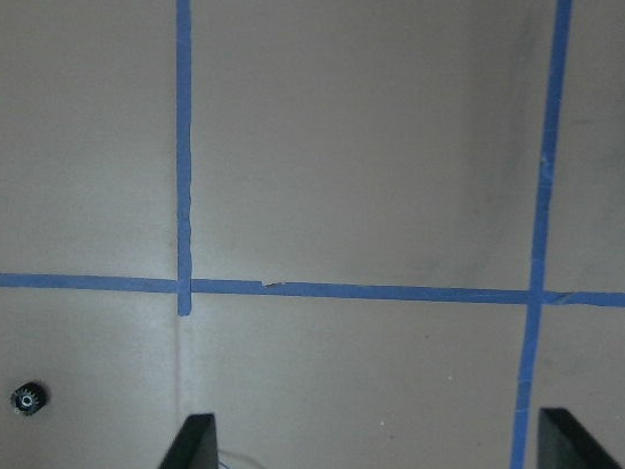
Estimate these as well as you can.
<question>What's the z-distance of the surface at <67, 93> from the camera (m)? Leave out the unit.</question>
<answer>0.36</answer>
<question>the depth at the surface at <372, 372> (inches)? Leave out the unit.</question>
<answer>15</answer>
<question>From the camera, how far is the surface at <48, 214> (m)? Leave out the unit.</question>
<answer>0.38</answer>
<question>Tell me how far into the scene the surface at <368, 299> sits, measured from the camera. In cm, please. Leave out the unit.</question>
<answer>37</answer>
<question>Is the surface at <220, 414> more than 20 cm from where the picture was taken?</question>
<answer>Yes</answer>
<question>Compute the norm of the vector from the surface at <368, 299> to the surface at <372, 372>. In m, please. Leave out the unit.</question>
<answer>0.05</answer>
